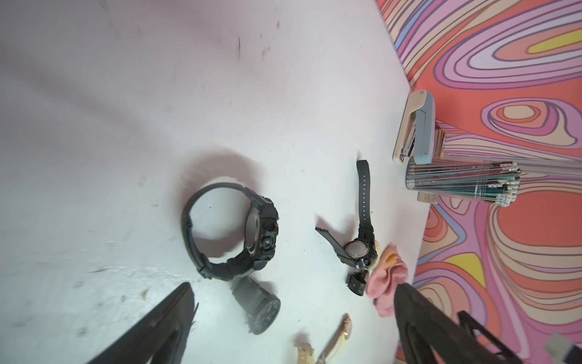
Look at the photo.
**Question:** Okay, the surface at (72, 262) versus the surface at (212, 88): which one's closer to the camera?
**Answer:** The surface at (72, 262).

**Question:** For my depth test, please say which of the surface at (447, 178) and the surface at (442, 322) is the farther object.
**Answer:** The surface at (447, 178).

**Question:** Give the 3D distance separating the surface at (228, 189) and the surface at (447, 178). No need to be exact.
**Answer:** 48 cm.

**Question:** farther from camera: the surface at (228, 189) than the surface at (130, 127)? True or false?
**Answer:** True.

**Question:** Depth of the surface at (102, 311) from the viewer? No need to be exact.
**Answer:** 13 cm.

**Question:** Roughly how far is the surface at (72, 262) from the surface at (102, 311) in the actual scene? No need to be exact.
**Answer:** 4 cm.

